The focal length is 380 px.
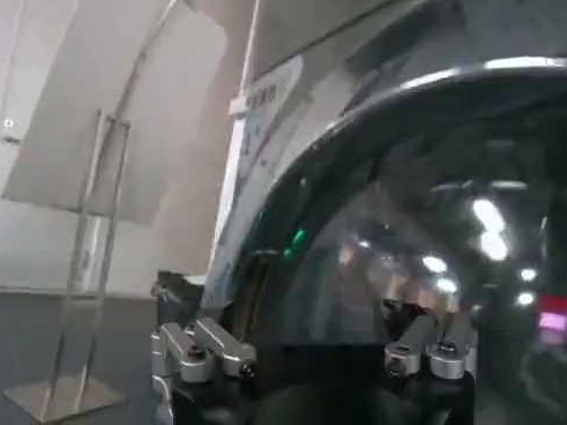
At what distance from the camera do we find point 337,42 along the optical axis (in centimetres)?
36.7

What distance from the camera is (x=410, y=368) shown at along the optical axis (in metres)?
0.135

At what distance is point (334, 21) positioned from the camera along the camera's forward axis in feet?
1.233

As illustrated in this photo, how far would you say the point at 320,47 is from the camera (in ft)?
1.279

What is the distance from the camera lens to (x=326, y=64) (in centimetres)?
38.0
